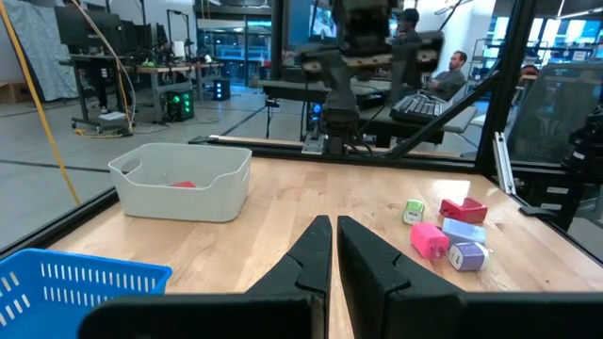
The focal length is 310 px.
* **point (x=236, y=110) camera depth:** 4519 mm
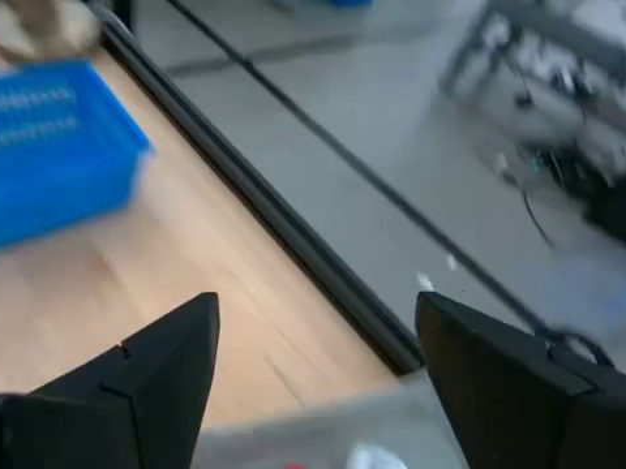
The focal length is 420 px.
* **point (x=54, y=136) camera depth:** 307 mm
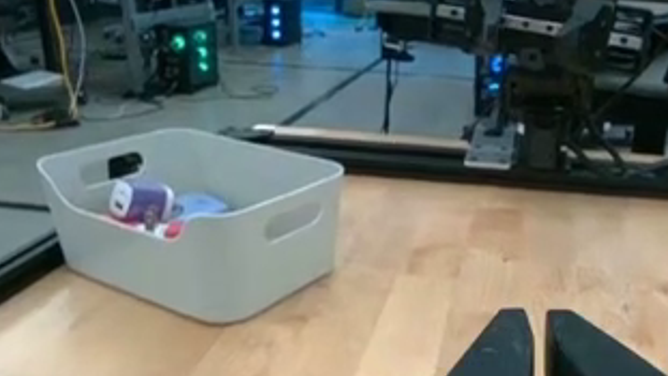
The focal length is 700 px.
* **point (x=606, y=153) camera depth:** 764 mm
